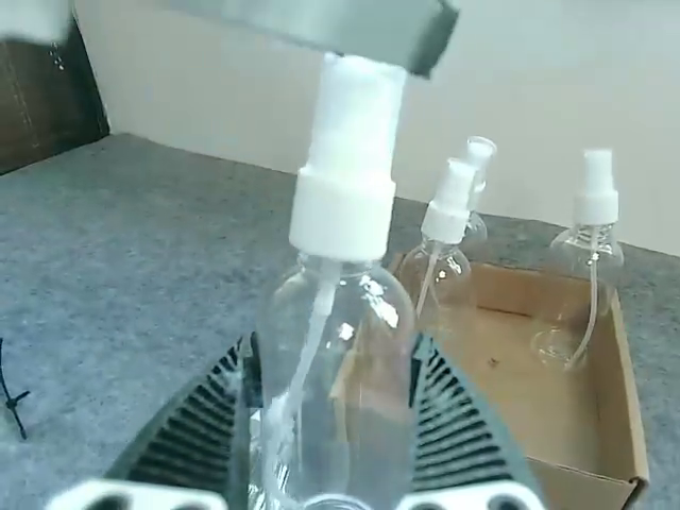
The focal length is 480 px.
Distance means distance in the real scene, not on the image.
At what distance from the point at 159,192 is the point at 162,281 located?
0.603 feet

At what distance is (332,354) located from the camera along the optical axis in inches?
4.50

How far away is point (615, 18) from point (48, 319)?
49.9cm

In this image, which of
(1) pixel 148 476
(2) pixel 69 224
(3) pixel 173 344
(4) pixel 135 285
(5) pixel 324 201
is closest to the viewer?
(1) pixel 148 476

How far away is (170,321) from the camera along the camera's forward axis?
0.37 metres

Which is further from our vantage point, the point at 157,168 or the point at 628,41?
the point at 157,168

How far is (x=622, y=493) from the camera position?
0.725 feet

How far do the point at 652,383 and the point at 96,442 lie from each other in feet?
1.14

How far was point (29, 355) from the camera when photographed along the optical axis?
0.35 metres

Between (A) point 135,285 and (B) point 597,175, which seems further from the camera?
(A) point 135,285

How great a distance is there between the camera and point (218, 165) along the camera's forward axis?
0.63 meters

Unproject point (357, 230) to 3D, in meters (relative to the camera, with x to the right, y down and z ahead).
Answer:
(0.001, -0.005, 0.101)

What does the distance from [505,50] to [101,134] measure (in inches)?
23.65

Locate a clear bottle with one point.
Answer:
(330, 309)

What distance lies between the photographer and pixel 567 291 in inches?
13.47

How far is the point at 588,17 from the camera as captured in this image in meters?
0.38

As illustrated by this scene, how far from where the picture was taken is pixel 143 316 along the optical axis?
379mm

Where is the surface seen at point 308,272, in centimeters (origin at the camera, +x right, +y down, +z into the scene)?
(-1.0, 0.4, 11.1)
